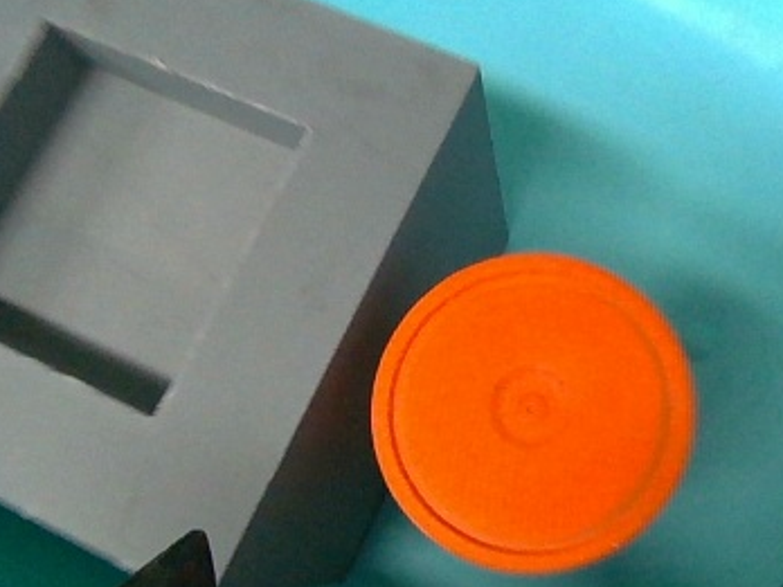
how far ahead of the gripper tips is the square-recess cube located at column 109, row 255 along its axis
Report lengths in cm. About 5.5 cm.
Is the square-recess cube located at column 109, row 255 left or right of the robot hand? Left.
